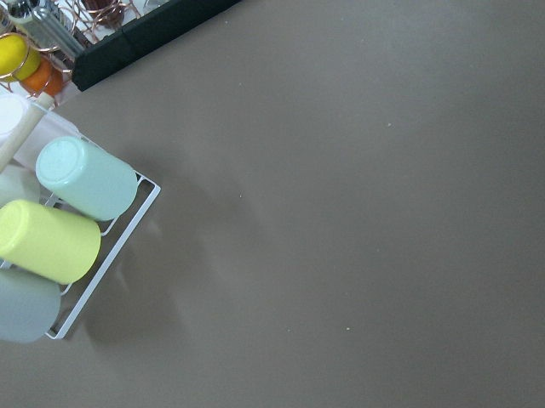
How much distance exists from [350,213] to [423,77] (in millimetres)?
209

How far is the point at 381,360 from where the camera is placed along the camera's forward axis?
43.3 centimetres

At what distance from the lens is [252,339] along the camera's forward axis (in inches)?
18.11

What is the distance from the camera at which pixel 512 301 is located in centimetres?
43.0

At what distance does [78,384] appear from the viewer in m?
0.476

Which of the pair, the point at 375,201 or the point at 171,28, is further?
the point at 171,28

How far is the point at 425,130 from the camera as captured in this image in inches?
19.67

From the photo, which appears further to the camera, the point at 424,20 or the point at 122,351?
the point at 424,20

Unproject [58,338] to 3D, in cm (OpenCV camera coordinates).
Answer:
(-27.0, 16.7, 49.7)

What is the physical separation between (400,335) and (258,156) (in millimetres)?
277

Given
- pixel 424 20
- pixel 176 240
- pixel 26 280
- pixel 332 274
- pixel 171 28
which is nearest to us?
pixel 26 280

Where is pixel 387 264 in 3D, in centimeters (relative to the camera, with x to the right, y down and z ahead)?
(13.3, 6.8, 46.1)

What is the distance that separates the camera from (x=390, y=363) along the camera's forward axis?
43.1 cm

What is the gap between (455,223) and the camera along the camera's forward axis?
0.462 metres

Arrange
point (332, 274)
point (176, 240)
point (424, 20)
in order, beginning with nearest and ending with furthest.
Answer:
point (332, 274), point (176, 240), point (424, 20)

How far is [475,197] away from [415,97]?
150 mm

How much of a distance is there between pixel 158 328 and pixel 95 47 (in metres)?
0.398

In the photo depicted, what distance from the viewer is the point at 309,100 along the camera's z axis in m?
0.537

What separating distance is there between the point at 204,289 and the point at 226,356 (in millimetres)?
83

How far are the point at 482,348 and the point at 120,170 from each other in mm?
435

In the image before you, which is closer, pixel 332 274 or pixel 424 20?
pixel 332 274

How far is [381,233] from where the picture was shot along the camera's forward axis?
18.59 inches

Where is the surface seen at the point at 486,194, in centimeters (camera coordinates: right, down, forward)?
(25.2, -1.4, 46.6)
